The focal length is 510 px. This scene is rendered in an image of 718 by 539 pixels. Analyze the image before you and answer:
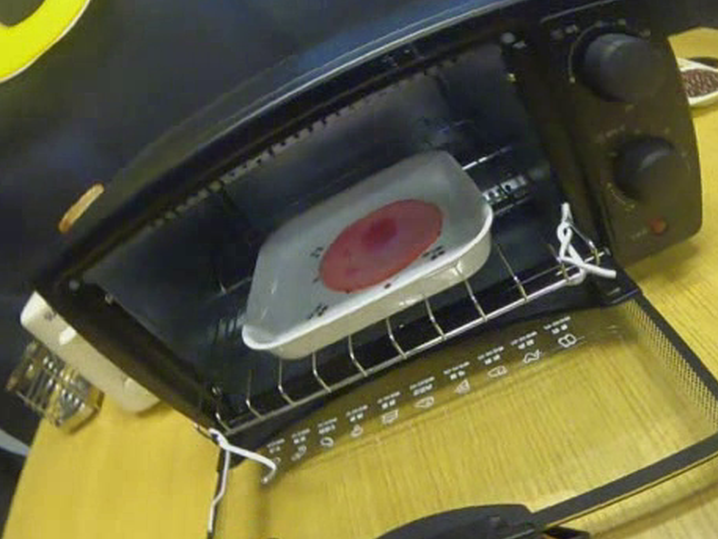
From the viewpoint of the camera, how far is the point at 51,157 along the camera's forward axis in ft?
2.02

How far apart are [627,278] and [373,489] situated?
175mm

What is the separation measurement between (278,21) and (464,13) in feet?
1.58

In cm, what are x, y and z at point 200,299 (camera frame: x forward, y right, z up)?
(32.8, -10.7, -2.0)

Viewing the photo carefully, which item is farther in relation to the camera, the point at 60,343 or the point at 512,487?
the point at 60,343

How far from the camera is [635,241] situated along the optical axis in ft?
0.79

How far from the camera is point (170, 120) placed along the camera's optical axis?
2.050 feet

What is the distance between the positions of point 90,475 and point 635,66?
1.586 feet

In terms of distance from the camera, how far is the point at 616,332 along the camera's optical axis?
23.8 cm

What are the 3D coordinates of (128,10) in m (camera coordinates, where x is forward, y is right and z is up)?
(0.534, -0.316, 0.411)

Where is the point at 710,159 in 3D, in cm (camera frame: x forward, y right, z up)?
(31.0, 26.1, 10.9)

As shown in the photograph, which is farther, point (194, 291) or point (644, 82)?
point (194, 291)

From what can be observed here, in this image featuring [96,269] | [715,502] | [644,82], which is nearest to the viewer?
[715,502]

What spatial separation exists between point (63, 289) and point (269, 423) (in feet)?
0.49

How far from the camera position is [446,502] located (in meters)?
0.21

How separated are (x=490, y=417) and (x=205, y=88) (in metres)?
0.59

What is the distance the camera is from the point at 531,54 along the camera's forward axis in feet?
0.64

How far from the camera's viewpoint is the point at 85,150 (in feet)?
2.04

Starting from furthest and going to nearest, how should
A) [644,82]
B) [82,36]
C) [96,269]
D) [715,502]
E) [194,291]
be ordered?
[82,36] > [194,291] > [96,269] > [644,82] > [715,502]

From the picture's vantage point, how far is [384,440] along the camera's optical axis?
0.25m

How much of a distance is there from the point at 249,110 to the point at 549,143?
0.14 m

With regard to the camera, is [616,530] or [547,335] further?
[547,335]

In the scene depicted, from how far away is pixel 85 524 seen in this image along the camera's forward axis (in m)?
0.30
